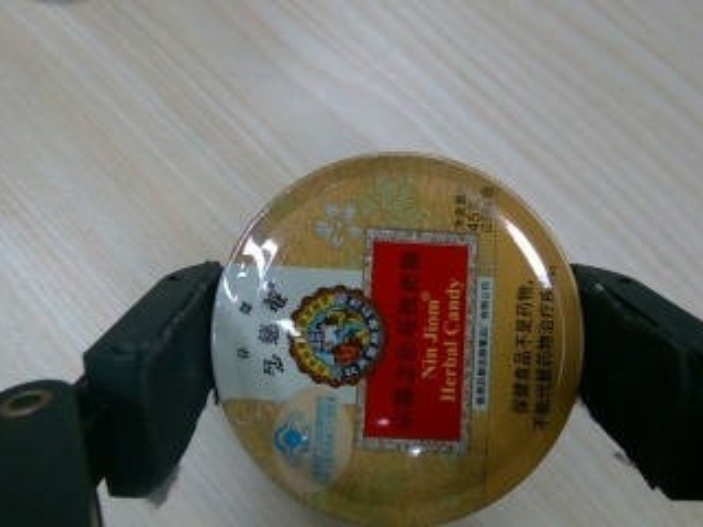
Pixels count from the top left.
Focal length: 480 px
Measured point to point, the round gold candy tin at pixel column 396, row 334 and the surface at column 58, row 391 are 48 mm apart.
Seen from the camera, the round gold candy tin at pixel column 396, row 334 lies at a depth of 78 mm.
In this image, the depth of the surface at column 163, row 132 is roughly 163 mm.
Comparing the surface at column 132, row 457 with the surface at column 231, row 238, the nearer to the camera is the surface at column 132, row 457.
